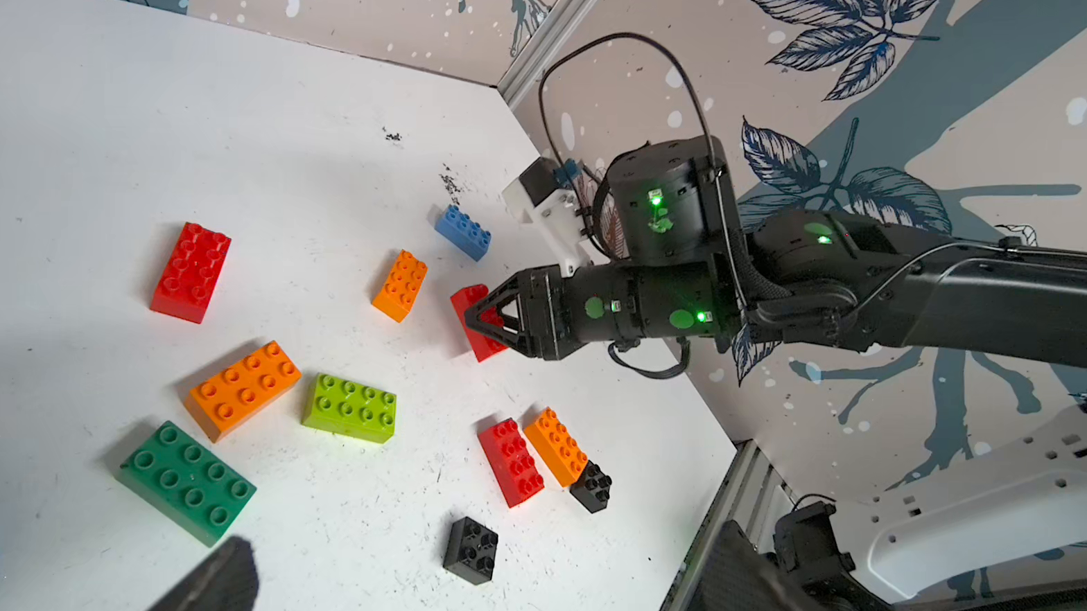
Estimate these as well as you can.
Please work out how wide the orange brick located at <263, 376> is. Use centimetres.
Answer: 3.2 centimetres.
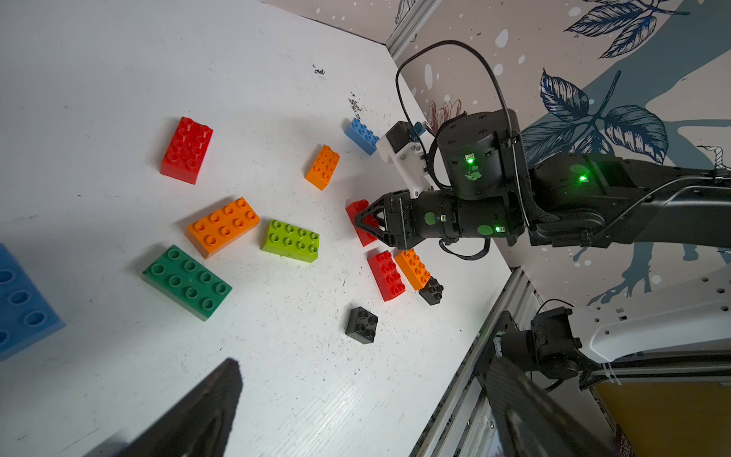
Please work out how wide the small black square brick located at <361, 322> is. Use centimetres.
Answer: 3.6 centimetres.
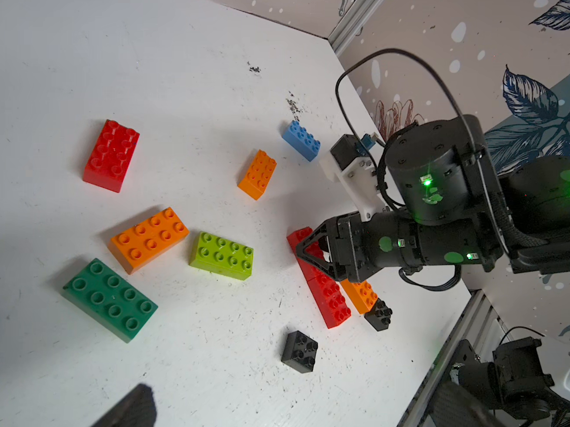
Please work out how wide the black square lego located at <301, 347> is. Use centimetres.
Answer: 3.6 centimetres.
